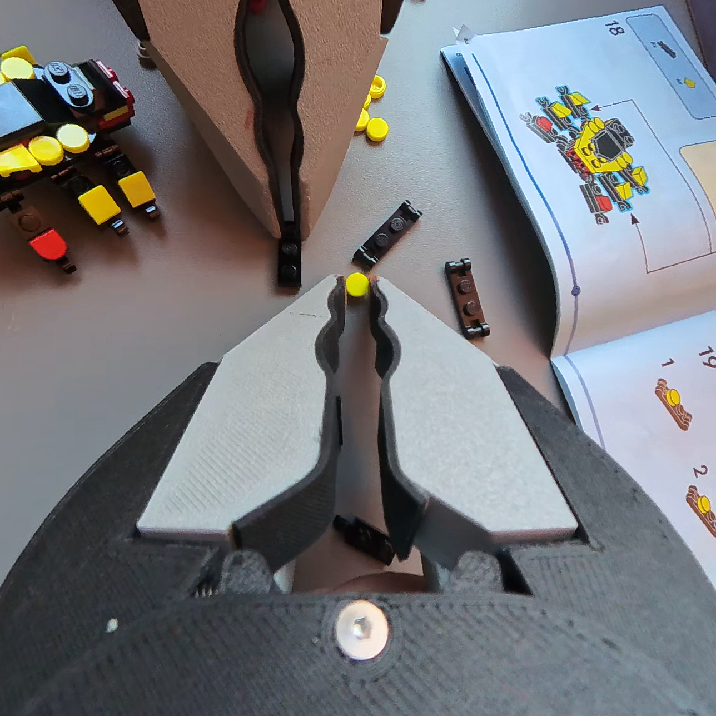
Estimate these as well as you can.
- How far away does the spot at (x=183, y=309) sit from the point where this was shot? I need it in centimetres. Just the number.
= 14.9
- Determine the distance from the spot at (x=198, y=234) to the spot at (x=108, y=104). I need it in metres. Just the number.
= 0.046
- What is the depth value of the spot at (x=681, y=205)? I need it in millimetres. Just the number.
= 152
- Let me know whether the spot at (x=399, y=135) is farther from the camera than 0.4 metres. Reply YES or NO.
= NO
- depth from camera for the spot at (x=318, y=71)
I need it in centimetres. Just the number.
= 11.1
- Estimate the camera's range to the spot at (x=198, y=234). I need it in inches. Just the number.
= 5.9
